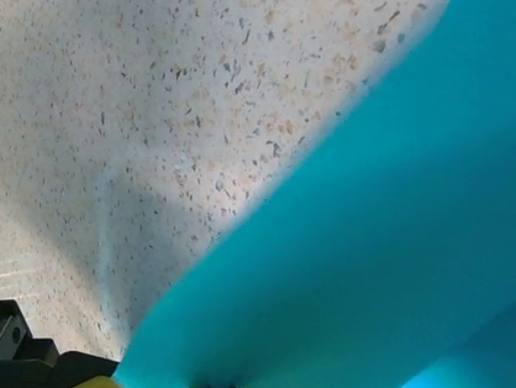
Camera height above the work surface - 3.6 inches.
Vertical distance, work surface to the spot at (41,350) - 1.7 inches.
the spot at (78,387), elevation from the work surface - 1.8 inches.
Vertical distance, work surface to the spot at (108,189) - 0.0 inches.
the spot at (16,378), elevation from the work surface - 2.4 inches.
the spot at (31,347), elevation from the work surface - 1.8 inches.
